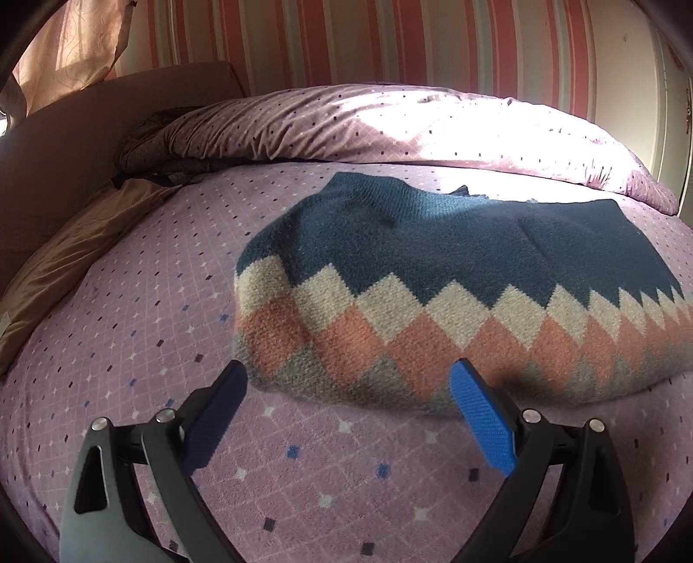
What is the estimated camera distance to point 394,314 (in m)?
0.160

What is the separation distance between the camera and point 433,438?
0.134 m

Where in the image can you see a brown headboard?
(65,130)

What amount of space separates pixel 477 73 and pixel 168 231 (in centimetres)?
155.9

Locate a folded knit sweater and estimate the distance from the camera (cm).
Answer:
(433, 277), 18.0 cm

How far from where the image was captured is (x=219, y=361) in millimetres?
189

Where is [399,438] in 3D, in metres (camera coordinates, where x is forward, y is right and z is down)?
(0.137, 0.031, 0.091)

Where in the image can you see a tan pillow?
(65, 256)

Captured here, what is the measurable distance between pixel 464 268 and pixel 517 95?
1.549m

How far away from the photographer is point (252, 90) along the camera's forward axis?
4.110 ft

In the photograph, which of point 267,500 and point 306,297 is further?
point 306,297

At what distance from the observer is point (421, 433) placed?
0.451 feet

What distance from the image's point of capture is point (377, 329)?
6.00 inches

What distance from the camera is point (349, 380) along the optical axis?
136mm

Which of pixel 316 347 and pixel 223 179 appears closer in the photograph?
pixel 316 347

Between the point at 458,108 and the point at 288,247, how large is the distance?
1.898 ft

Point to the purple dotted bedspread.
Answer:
[173, 303]

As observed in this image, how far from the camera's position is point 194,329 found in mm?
217

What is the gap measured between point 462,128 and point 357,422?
57.4 cm

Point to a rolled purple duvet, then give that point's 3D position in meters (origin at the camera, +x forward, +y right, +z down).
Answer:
(390,126), at (0.488, 0.091, -0.335)

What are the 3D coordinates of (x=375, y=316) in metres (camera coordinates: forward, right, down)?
(0.159, 0.017, 0.019)

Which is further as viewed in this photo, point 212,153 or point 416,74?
point 416,74
